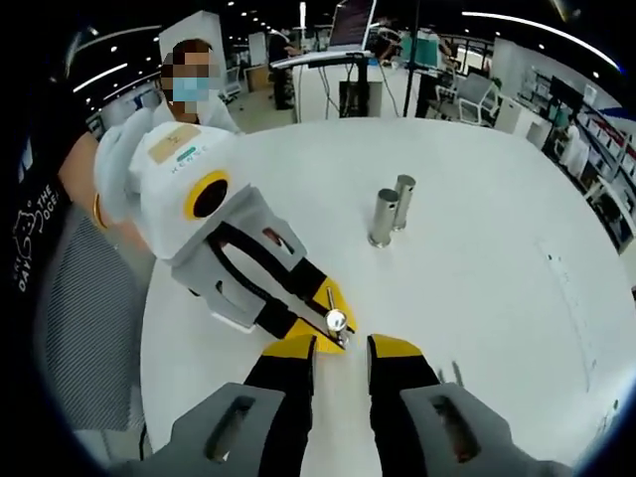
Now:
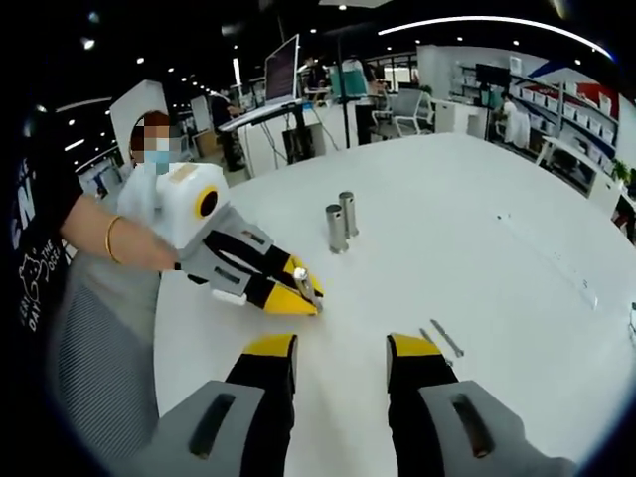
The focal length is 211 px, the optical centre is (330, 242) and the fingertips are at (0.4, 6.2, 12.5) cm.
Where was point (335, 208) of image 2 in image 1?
[390, 196]
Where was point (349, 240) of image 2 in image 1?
[393, 233]
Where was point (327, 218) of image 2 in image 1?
[377, 203]
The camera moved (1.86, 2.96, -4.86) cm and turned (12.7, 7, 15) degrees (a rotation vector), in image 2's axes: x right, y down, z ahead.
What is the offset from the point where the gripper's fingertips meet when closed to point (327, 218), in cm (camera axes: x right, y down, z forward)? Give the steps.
In image 1: (377, 203)
Lens distortion: small
Without the rotation = (377, 203) rotated by (-12.7, -7, -15) degrees = (345, 243)
Disparity in y = 243 − 218 = 25 px
Pixels from centre = 243 − 242 = 1 px
Depth = (focal length × move down − pixels from centre × move ahead) ÷ disparity = (211 × 2.96 − 1 × (-4.86)) ÷ 25 = (624.56 − (-4.86)) ÷ 25 = 629.42 ÷ 25 = 25.2 cm
Right of the camera = (x − centre x) × depth ÷ focal length = (327 − 330) × 25.2 ÷ 211 = -0.4 cm
Down from the camera = (y − centre y) × depth ÷ focal length = (218 − 242) × 25.2 ÷ 211 = -2.9 cm
Offset = (right, down, depth) − fingertips = (-0.4, -2.9, 25.2) − (0.4, 6.2, 12.5) = (-0.8, -9.1, 12.7) cm
Between the fingers? no
